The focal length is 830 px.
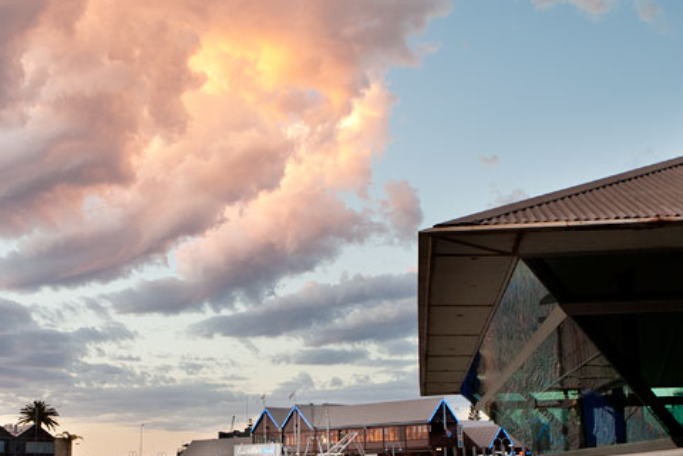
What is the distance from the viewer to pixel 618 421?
612 inches

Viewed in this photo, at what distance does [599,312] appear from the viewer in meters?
14.6

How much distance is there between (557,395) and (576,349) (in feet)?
12.0

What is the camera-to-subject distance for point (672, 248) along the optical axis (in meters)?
13.8

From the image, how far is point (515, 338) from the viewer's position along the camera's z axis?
69.8 feet

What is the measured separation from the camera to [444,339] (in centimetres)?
2741

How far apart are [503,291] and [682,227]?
7.60 m

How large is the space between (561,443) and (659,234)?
8783 mm

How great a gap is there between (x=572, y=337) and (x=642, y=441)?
215 centimetres

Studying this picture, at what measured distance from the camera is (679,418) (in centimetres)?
1401

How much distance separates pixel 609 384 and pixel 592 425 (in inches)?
82.5

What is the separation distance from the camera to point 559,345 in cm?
1687

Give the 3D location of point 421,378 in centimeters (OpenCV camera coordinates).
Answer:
(348, 661, 3669)

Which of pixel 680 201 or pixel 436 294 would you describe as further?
pixel 436 294

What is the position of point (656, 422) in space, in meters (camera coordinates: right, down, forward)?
(5.18, 3.23, 14.18)

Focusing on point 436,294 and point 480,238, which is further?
point 436,294

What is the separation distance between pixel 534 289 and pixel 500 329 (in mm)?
7203

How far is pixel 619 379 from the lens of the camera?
48.0 ft

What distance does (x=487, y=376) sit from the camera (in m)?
31.7

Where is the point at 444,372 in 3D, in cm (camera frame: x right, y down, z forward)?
(433, 616, 3564)
